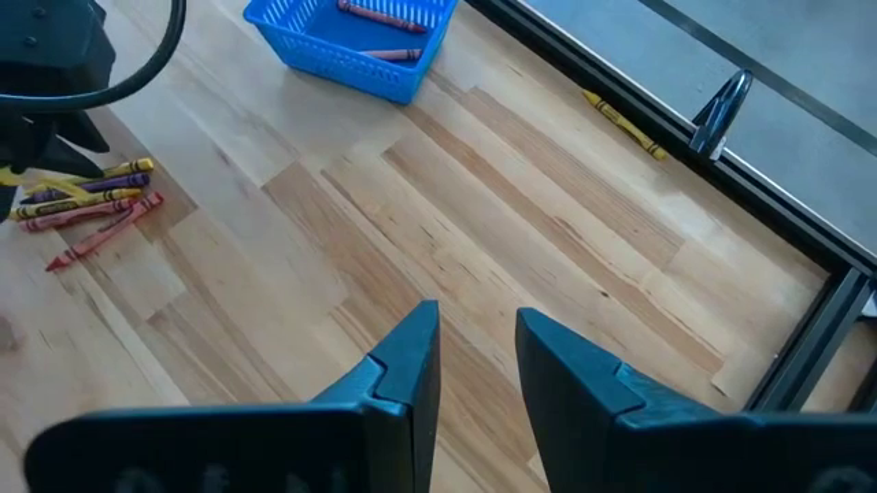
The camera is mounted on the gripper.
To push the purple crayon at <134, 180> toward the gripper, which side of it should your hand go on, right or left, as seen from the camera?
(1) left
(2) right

(1)

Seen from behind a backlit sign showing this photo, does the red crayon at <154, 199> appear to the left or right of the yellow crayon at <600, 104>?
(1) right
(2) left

(1)

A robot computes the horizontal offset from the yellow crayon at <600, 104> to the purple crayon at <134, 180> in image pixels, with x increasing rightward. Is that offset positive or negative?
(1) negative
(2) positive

(1)

